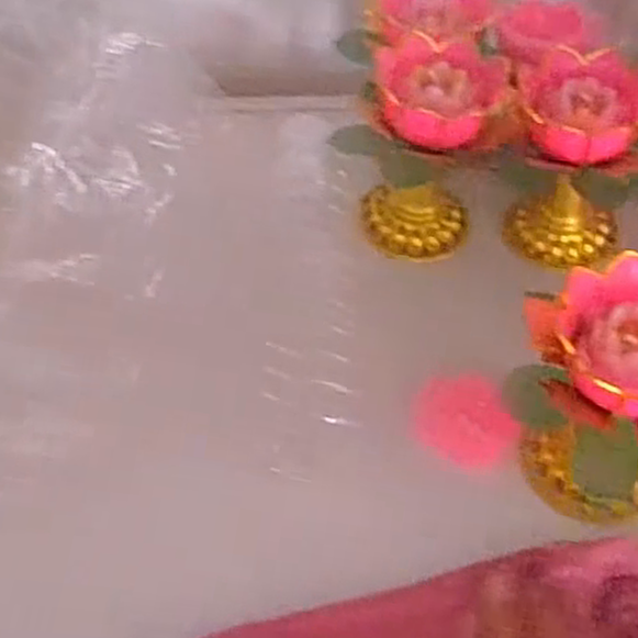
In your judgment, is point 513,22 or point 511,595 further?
point 513,22

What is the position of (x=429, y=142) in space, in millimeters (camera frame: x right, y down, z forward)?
(56, -89, 418)

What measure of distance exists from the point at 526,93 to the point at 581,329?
0.143 metres

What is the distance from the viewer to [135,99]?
34.5cm

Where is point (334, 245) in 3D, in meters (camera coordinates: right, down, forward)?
(0.009, -0.041, 0.459)

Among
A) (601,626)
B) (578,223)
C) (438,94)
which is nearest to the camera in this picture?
(601,626)

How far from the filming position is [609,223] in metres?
0.478

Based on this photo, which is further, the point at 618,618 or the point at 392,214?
the point at 392,214

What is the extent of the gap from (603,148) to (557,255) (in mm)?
76

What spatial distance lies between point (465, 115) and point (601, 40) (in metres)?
0.093

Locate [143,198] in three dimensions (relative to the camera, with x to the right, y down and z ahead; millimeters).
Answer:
(-66, -45, 311)

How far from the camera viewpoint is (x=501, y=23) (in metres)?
0.450

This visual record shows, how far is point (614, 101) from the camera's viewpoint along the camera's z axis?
41.4cm

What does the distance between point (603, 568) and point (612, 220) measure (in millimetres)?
219

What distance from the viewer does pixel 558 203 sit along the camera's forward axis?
465 mm

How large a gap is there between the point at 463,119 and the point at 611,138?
72 mm

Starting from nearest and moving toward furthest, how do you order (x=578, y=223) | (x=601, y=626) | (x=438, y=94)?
1. (x=601, y=626)
2. (x=438, y=94)
3. (x=578, y=223)

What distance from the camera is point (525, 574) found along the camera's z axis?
342 millimetres

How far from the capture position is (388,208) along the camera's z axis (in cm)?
47.9

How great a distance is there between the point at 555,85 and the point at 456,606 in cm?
25.8

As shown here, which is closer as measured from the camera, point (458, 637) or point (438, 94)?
point (458, 637)

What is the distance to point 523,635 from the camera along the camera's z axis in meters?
0.323

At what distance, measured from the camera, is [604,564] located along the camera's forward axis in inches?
13.28
